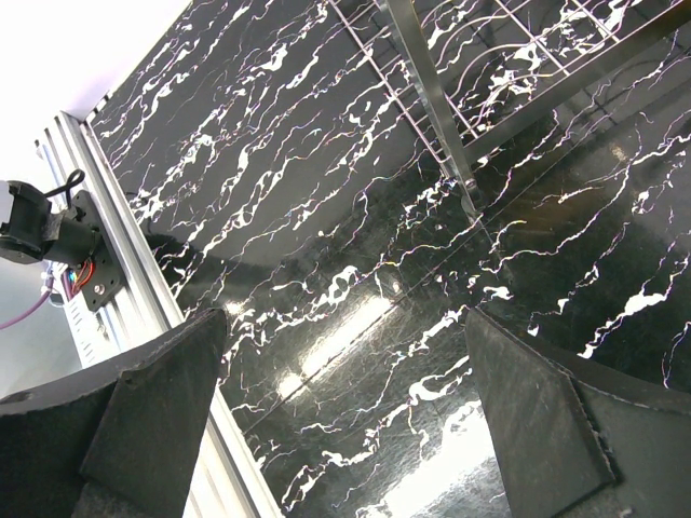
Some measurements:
Depth reading at the point at x=524, y=348? Measure in m. Leave out the unit.
0.102
Camera-to-point at x=392, y=500 range? Measure in m. Leave out the unit.
0.356
Could you tell me how far apart the point at x=99, y=288 and the point at x=392, y=500 really are? Measure in m. Leave out the unit.
0.464
How far back from the lens is the point at x=99, y=288? Measure in m. Leave out the unit.
0.571
